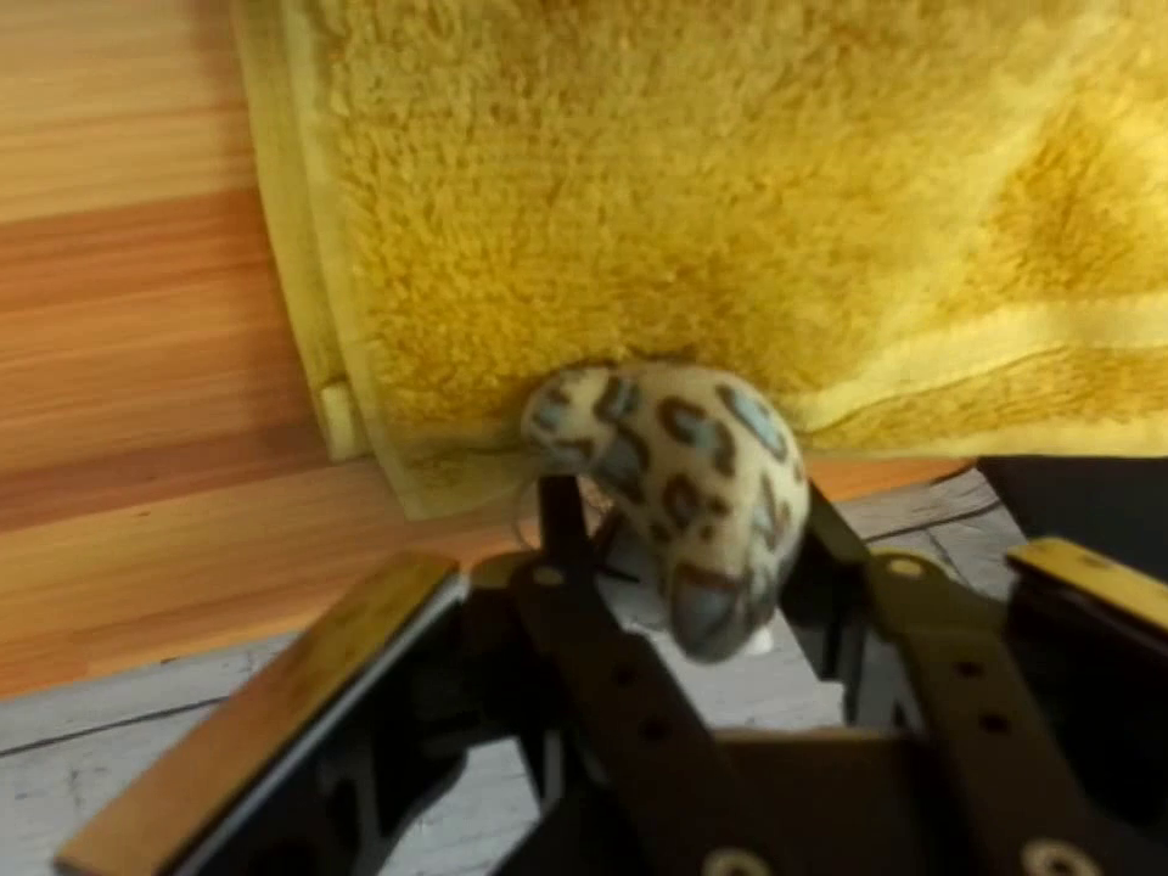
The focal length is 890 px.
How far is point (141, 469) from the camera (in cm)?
15.8
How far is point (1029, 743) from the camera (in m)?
0.085
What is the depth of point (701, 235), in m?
0.132
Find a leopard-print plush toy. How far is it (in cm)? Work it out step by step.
Location: (700, 473)
Edge pixels: (608, 366), (778, 596)
Size in pixels = √((778 − 608)² + (596 − 366)²) = 286 px
Real size ≈ 4.4 cm
Distance from the camera = focal length × real size / size in pixels = 890 × 4.4 / 286 = 13.7 cm
